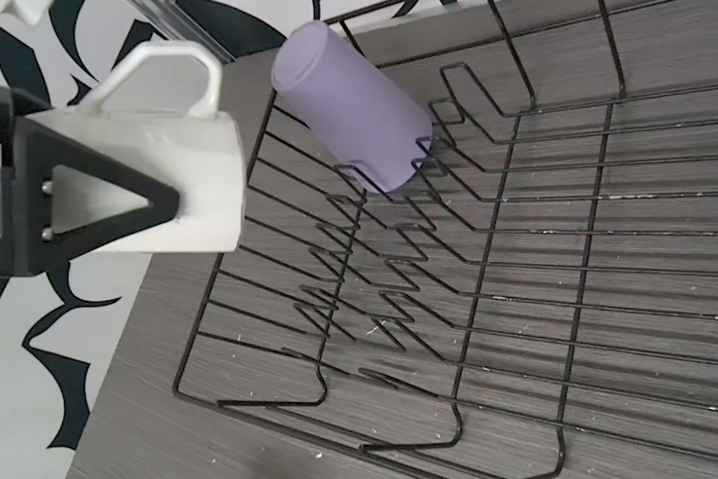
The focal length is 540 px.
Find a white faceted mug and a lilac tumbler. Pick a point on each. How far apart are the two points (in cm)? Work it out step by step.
White faceted mug: pixel (168, 164), depth ≈ 29.3 cm
Lilac tumbler: pixel (350, 108), depth ≈ 41.0 cm
Gap in the image plane ≈ 10.6 cm
Depth gap = 41.0 − 29.3 = 11.7 cm
Total distance = √(gap in the image plane² + depth gap²) = √(10.6² + 11.7²) = 15.8 cm
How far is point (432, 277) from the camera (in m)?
0.433
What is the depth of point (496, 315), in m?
0.413
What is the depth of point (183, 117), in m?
0.306
